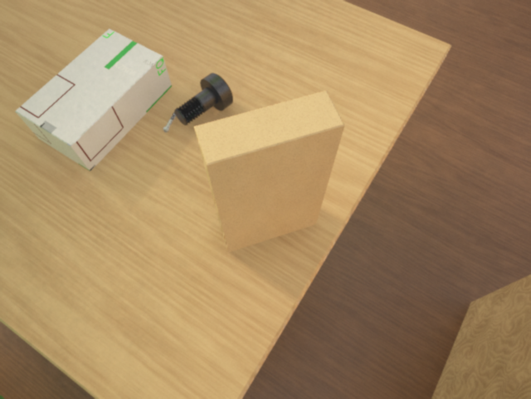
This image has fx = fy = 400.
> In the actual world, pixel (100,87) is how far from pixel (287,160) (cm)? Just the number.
24
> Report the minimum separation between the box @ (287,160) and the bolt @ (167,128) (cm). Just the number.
12
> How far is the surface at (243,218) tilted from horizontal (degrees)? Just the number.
90
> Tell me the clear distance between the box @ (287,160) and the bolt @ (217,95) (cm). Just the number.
11
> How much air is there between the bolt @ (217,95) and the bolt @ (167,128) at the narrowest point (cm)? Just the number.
1
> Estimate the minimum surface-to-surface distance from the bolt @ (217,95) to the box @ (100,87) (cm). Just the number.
4
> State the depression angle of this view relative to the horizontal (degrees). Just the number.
64
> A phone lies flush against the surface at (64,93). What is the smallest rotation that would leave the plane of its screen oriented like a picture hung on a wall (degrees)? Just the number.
90
